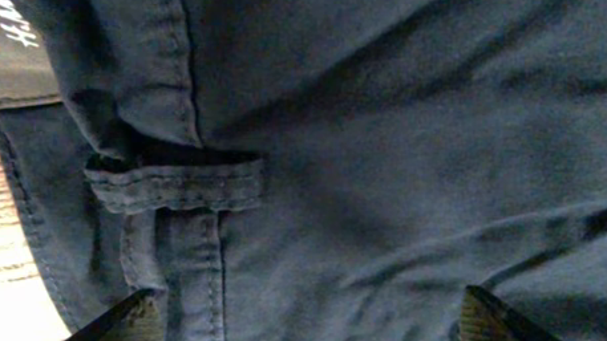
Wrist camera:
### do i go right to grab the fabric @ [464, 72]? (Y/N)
Y

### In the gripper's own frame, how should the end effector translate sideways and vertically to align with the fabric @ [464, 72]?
1.8 in right / 1.6 in up

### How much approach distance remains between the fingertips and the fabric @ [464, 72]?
2.1 in

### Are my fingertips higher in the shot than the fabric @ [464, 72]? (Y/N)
N

